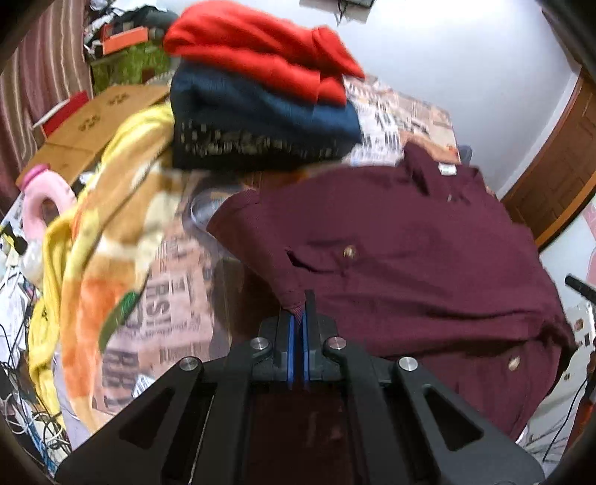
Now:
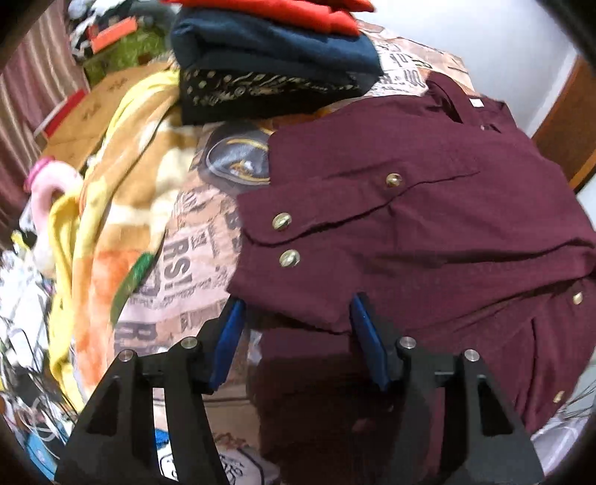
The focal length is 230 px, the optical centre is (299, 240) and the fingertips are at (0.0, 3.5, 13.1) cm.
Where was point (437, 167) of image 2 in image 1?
[392, 244]
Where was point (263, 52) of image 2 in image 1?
[252, 116]
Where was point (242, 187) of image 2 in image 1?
[219, 243]
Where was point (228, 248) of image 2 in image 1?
[202, 297]
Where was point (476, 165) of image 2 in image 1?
[429, 244]
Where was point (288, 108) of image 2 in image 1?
[270, 164]
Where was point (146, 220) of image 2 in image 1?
[132, 257]
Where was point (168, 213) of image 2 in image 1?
[153, 255]
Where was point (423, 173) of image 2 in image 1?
[377, 249]
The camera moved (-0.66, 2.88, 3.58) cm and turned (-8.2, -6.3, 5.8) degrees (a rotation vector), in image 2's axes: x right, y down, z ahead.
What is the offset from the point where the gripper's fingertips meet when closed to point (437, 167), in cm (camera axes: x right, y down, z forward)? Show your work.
Same point in image 1: (392, 244)
Lens distortion: too large to triangulate
Depth: about 15.3 cm
Right of the camera: about 11.1 cm
Down from the camera: about -5.8 cm
Offset = (right, down, depth) - fingertips = (11.1, -5.8, 15.3) - (0.0, 3.5, 13.1) = (11.1, -9.3, 2.2) cm
Between the fingers? no
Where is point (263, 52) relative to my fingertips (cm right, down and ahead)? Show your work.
Same point in image 1: (252, 116)
Lens distortion: too large to triangulate
Depth: about 17.7 cm
Right of the camera: about -3.8 cm
Down from the camera: about -19.6 cm
Offset = (right, down, depth) - fingertips = (-3.8, -19.6, 17.7) - (0.0, 3.5, 13.1) = (-3.8, -23.1, 4.6) cm
Between the fingers? no
